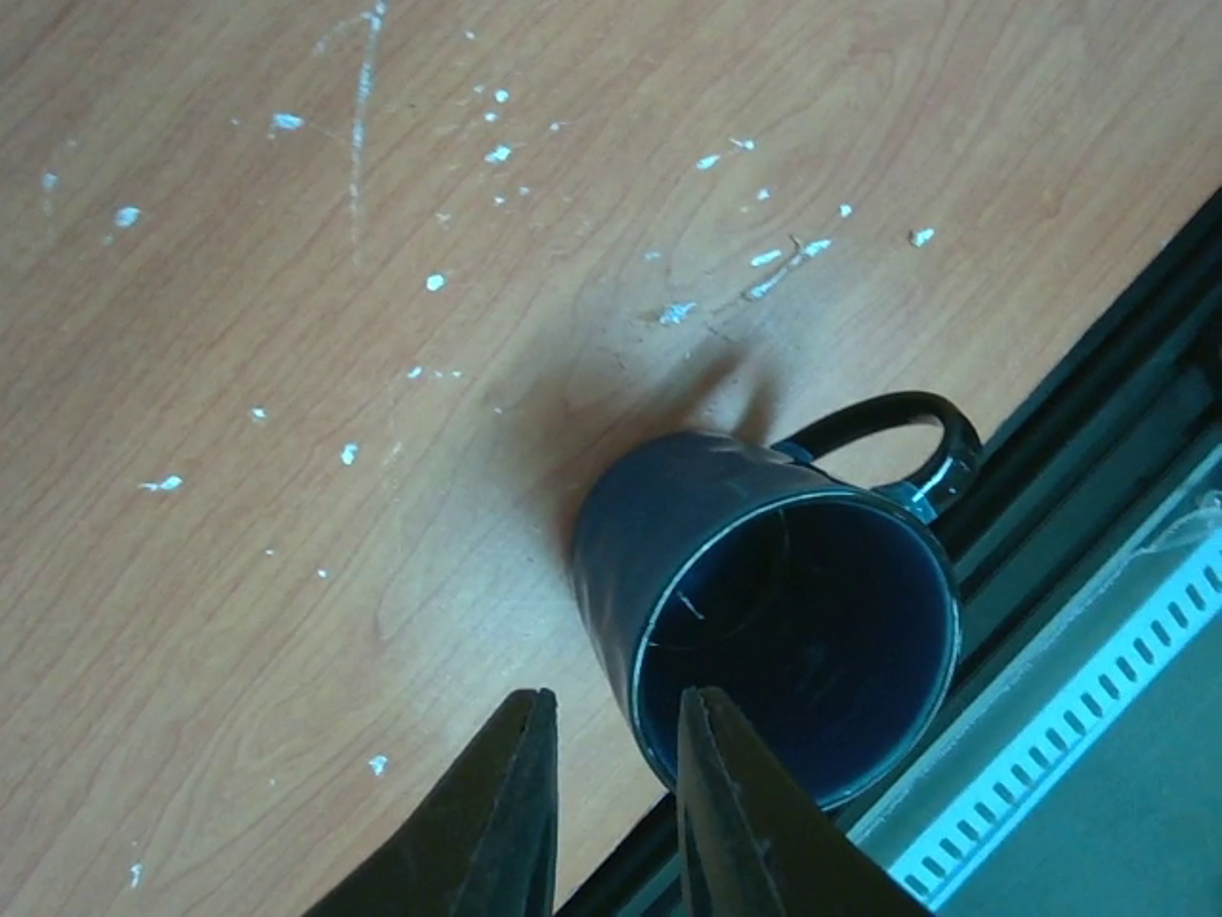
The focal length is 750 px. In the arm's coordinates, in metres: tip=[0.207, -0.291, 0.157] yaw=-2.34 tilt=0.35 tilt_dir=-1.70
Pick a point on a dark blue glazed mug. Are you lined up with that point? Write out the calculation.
Dark blue glazed mug: at (739, 572)
Going straight down, the gripper lands at: (483, 469)
Gap right in the picture ≈ 0.086 m
Gap up in the picture ≈ -0.040 m
Picture right, in the arm's axes = (cos(yaw), sin(yaw)) = (cos(-2.34), sin(-2.34)) = (-0.696, -0.718)
Picture up, in the arm's axes = (-sin(yaw), cos(yaw)) = (0.718, -0.696)
Move = gap right × picture right + gap up × picture up = 0.086 × (-0.696, -0.718) + (-0.040) × (0.718, -0.696) = (-0.089, -0.034) m
New position = tip + move = (0.207, -0.291) + (-0.089, -0.034) = (0.118, -0.325) m
Distance to move = √((-0.089)² + (-0.034)²) = 0.095 m
Lined up (within 0.02 m)? 0.095 ≥ 0.02, so no
